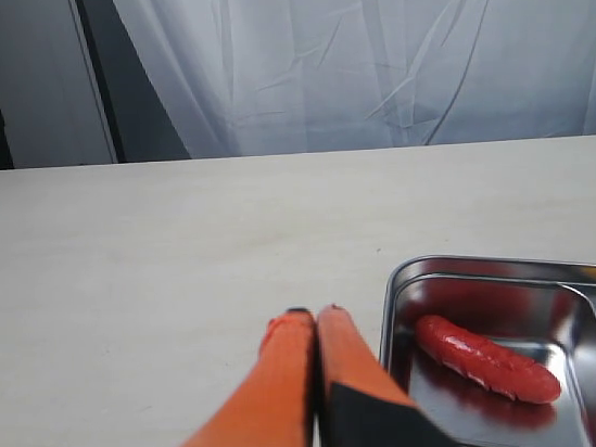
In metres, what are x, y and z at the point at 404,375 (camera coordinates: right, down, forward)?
(0.072, 0.103, 0.366)

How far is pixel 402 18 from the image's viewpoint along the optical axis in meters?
0.70

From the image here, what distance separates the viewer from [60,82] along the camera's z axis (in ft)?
3.30

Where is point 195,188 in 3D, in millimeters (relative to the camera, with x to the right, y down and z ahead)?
(-120, -42, 631)

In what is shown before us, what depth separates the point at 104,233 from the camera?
0.56 m

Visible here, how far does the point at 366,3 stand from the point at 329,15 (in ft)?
0.16

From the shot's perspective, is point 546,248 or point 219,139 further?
point 219,139

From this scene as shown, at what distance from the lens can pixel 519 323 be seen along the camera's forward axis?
38.0 centimetres

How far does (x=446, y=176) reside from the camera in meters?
0.62

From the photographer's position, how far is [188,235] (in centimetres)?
54.1

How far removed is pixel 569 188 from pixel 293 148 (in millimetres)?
372

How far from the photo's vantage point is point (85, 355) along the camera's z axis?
409mm

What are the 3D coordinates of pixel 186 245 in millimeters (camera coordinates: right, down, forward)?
(-109, 22, 526)

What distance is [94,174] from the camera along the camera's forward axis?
681 millimetres

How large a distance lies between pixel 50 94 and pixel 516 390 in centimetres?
97.2

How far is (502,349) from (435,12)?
49.9 cm

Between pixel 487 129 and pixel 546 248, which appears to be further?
pixel 487 129

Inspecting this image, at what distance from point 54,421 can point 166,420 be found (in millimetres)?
74

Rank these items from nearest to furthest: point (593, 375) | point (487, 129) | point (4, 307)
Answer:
point (593, 375) → point (4, 307) → point (487, 129)

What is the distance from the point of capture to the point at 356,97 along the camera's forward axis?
74.6 centimetres

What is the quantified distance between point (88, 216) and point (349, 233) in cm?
28.6

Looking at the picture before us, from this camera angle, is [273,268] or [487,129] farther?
[487,129]

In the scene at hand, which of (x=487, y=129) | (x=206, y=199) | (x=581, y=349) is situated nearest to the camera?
(x=581, y=349)
